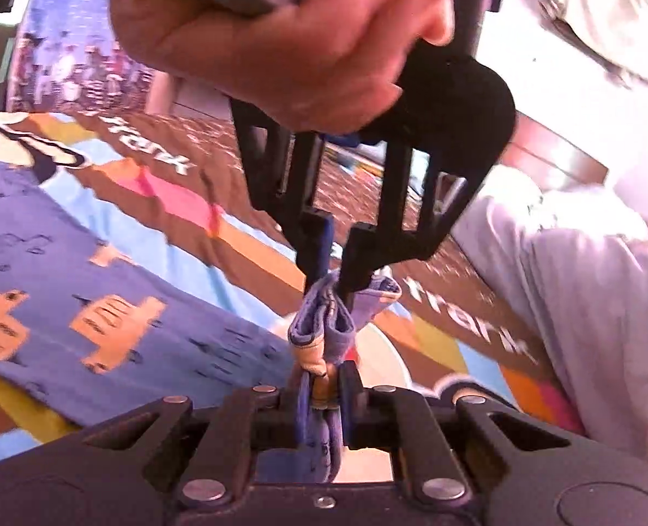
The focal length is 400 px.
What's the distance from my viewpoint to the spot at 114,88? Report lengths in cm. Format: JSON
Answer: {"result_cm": 107.5}
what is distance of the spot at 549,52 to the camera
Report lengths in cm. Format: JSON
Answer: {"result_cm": 159.5}
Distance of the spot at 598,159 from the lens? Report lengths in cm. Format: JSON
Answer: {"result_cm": 167.1}
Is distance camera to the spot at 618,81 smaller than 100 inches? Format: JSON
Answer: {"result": true}
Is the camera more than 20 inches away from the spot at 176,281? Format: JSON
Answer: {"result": false}
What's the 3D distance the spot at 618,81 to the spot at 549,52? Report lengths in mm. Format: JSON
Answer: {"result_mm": 391}
